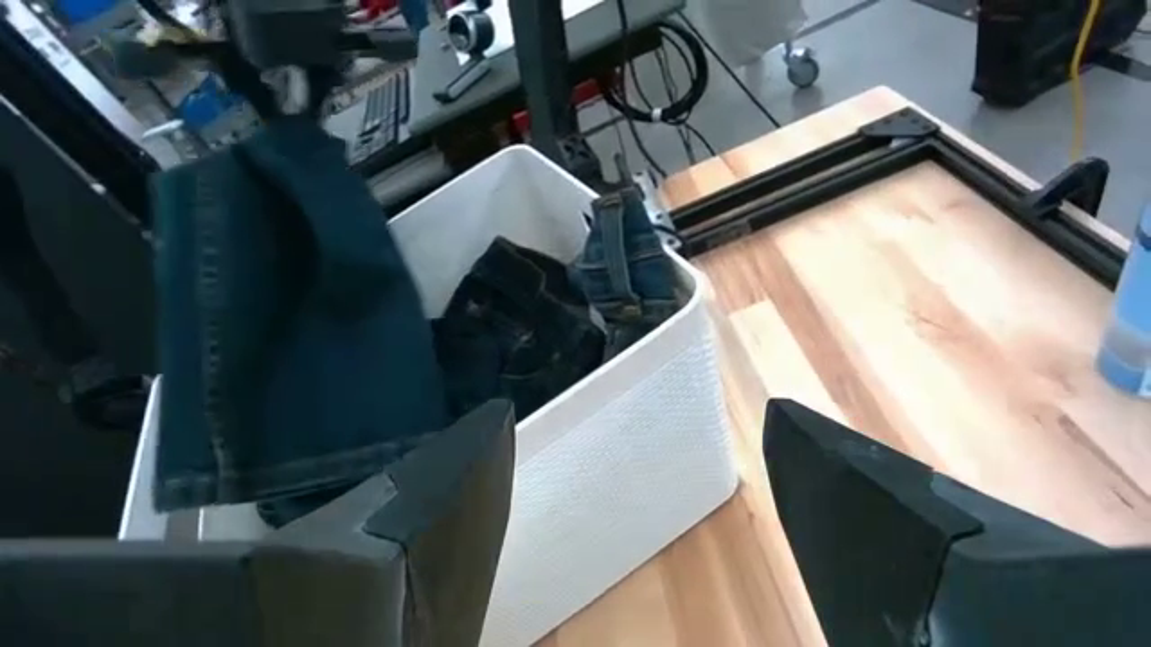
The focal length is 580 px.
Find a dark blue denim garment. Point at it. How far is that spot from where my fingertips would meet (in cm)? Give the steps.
Where the fingertips would meet: pixel (638, 426), depth ≈ 10.9 cm
Dark blue denim garment: pixel (621, 270), depth ≈ 32.7 cm
Forward = object depth - fingertip depth = 32.7 - 10.9 = 21.8 cm
Right of the fingertips ≈ 1.1 cm
Down from the fingertips ≈ -5.1 cm
Straight-line distance = √(forward² + right² + down²) = √(21.8² + 1.1² + (-5.1)²) = 22.4 cm
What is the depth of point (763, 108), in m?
2.502
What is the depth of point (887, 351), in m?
0.495
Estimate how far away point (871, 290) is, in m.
0.545
